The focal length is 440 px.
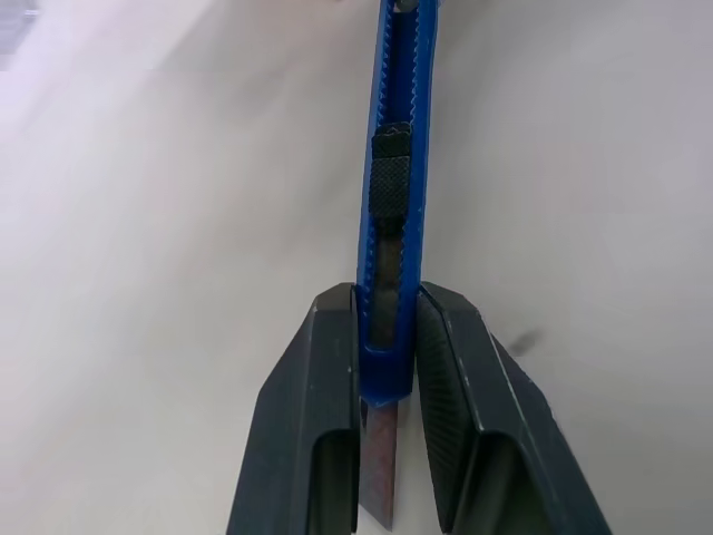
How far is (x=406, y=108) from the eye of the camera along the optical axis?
101 millimetres

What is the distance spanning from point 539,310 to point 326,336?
0.156 ft

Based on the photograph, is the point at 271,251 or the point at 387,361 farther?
the point at 271,251

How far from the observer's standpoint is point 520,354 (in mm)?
90

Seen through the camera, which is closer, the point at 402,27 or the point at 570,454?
the point at 570,454

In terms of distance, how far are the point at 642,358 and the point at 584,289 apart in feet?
0.056

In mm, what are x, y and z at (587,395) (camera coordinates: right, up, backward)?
(44, -24, -82)

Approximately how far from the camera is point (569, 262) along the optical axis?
0.094 metres

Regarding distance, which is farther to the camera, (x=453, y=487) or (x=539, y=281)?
(x=539, y=281)

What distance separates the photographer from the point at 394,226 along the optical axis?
0.094m

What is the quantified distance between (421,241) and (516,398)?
4.0cm

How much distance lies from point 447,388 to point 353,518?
0.024 m

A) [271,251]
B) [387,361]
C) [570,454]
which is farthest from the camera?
[271,251]

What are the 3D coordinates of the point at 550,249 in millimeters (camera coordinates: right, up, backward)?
(43, 4, -97)

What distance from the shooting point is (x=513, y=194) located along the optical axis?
10.4 centimetres

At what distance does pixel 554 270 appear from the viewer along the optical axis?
95 millimetres

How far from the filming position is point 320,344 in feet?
0.232

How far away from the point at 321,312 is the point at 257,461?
2.9 cm

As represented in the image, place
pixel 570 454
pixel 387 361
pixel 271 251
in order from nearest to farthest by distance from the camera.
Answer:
pixel 570 454 → pixel 387 361 → pixel 271 251

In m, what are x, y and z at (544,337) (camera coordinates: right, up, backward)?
(0.039, -0.014, -0.090)

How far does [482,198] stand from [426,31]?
41 millimetres

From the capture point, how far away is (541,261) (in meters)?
0.096

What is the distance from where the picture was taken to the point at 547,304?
0.302ft
